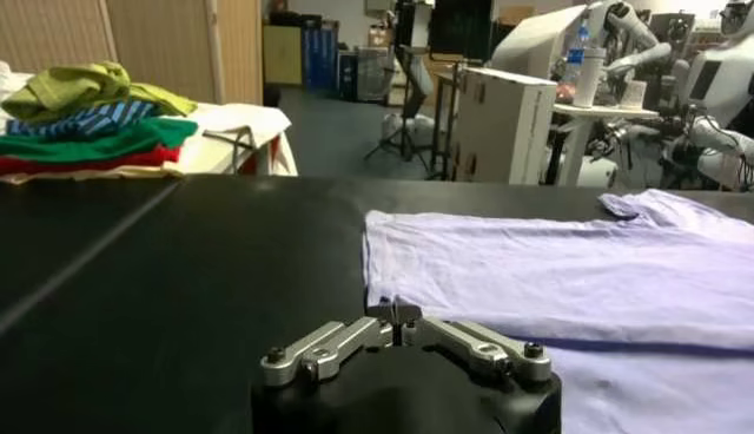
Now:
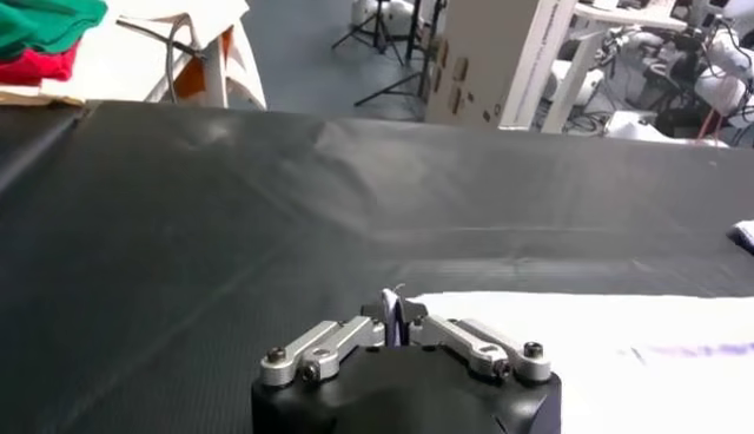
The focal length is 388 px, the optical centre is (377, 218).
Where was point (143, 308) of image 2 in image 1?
[219, 261]
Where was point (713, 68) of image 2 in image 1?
[708, 150]
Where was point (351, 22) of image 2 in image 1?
[381, 138]
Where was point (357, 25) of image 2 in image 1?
[386, 139]
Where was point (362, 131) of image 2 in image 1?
[361, 185]
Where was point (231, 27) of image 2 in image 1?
[278, 137]
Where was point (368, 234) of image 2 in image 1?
[355, 233]
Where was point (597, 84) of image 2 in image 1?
[612, 174]
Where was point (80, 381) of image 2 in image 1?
[187, 287]
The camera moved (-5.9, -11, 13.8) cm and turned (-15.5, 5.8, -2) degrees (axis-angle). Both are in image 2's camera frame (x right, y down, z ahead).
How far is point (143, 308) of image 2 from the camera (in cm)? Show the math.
Match in image 1: (219, 261)
Lens distortion: small
Without the rotation = (219, 261) rotated by (15.5, -5.8, 2) degrees = (170, 148)
Disparity in y = 148 - 308 = -160 px
Pixels from centre = 148 - 218 = -70 px
Depth = (focal length * move down - pixels from centre * move ahead) / disparity = (388 * (-11) - (-70) * 13.8) / (-160) = (-4268 - (-966)) / (-160) = -3302 / (-160) = 20.6 cm
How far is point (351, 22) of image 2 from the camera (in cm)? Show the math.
Match in image 1: (381, 138)
Lens distortion: small
Without the rotation = (381, 138) rotated by (15.5, -5.8, 2) degrees = (345, 18)
Disparity in x = 345 - 351 = -6 px, too small to triangulate
Depth by eye ≈ 339.2 cm
